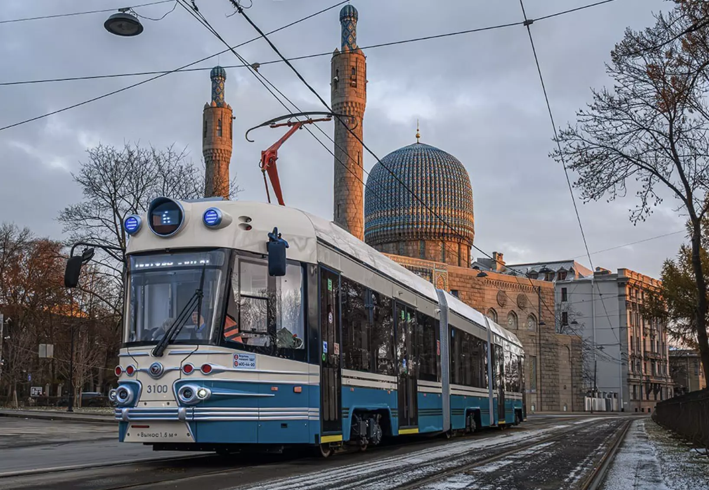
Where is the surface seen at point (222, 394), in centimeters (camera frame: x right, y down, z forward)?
(-145, 164, 939)

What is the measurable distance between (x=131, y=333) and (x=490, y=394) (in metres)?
12.8

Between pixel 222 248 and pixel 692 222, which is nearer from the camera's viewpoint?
pixel 222 248

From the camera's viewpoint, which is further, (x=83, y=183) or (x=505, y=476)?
(x=83, y=183)

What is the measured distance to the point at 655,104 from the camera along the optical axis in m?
17.7

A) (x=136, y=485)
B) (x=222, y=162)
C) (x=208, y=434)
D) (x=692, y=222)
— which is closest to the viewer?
(x=136, y=485)

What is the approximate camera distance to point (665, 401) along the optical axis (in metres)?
31.2

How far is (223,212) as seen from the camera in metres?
10.1

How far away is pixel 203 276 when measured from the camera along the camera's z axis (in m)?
9.73

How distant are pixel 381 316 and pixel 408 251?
60231 mm

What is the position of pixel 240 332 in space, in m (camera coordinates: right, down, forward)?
(-1.30, 1.00, 9.73)

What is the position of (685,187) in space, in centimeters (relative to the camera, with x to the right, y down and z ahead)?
(740, -129, 1906)

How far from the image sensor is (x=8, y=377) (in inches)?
1953

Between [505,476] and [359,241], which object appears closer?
[505,476]

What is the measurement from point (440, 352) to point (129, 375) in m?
7.76

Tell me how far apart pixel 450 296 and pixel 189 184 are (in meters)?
21.1

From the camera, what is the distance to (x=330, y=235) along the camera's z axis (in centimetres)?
1150

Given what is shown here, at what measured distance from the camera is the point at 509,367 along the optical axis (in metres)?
23.9

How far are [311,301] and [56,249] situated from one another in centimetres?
4377

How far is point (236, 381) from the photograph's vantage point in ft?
31.3

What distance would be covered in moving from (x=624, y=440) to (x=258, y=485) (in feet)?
42.3

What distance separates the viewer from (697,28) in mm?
10789

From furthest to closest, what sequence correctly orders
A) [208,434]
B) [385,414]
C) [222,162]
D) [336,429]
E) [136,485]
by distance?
[222,162]
[385,414]
[336,429]
[208,434]
[136,485]
